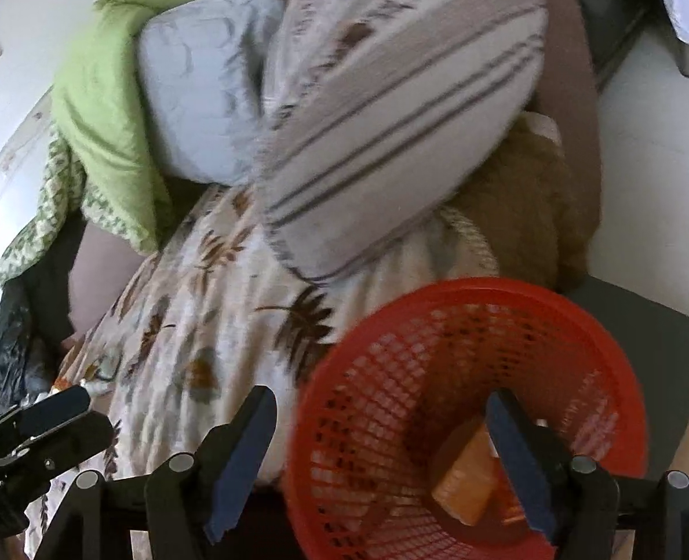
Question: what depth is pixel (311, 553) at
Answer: 6.2 in

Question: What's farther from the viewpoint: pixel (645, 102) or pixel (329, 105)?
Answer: Pixel (645, 102)

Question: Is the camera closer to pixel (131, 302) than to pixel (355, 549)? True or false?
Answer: False

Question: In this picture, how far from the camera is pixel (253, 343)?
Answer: 12.2 in

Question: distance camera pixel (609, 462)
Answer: 4.6 in

